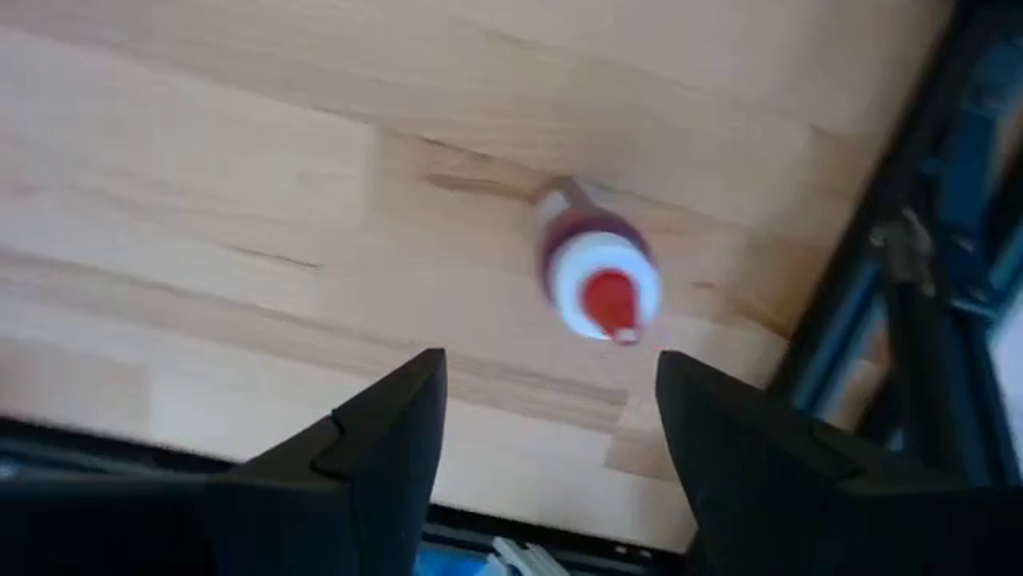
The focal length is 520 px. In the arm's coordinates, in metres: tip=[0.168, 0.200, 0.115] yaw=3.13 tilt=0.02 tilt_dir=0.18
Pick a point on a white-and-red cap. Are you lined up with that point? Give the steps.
White-and-red cap: at (592, 276)
Spot straight below the gripper: (549, 304)
Gap right in the image: about 0.011 m
Gap up in the image: about 0.009 m
Image right, in the arm's axes = (cos(yaw), sin(yaw)) = (cos(3.13), sin(3.13)) = (-1.000, 0.012)
Image up, in the arm's axes = (-sin(yaw), cos(yaw)) = (-0.012, -1.000)
Move = gap right * image right + gap up * image up = 0.011 * (-1.000, 0.012) + 0.009 * (-0.012, -1.000) = (-0.011, -0.009) m
Target = tip + move = (0.168, 0.200) + (-0.011, -0.009) = (0.157, 0.191) m
Distance to move = sqrt((-0.011)^2 + (-0.009)^2) = 0.014 m
Lined up (within 0.02 m)? 0.014 < 0.02, so yes
